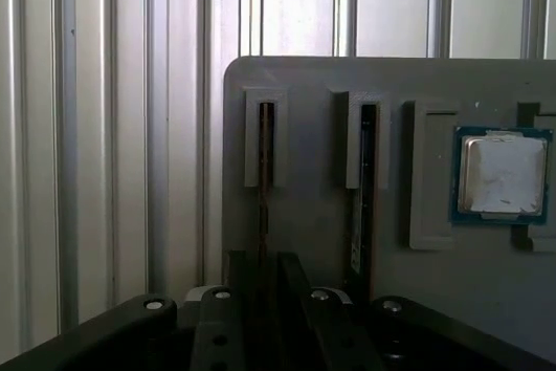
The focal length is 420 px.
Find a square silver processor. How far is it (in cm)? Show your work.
Position in the image: (502, 172)
Edge pixels: (461, 170), (544, 176)
Size in pixels = sqrt((544 - 461)^2 + (176 - 170)^2) = 83 px
Physical size ≈ 3.2 cm
Depth = focal length * physical size / size in pixels = 420 * 3.2 / 83 = 16.2 cm
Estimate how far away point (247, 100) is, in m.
0.159
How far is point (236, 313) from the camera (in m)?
0.102
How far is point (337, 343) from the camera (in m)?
0.085
